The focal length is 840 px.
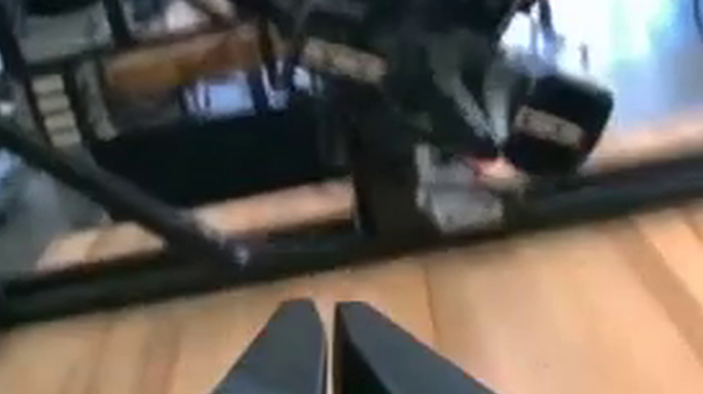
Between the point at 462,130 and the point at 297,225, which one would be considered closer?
the point at 462,130

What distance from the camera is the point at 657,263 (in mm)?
613

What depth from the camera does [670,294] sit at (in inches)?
22.64

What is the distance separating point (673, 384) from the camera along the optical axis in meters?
0.49

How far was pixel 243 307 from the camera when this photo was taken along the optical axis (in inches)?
26.62

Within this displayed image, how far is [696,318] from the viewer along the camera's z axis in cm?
54.6

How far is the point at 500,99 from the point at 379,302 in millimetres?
223

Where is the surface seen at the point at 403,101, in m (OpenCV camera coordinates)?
(0.026, -0.051, 0.458)

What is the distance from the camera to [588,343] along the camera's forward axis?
540mm

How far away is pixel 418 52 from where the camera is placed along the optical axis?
45.4 centimetres

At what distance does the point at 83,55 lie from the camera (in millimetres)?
1762

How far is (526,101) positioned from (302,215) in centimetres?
33.4

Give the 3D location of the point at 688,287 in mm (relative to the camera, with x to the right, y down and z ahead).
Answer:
(220, 60, 578)

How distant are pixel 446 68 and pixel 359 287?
0.26 meters

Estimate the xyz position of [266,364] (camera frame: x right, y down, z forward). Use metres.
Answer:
(-0.009, 0.017, 0.085)

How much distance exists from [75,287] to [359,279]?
25.8cm

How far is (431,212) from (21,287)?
37.3cm

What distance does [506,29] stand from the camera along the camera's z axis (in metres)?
0.49

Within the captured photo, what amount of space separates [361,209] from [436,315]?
0.12 m
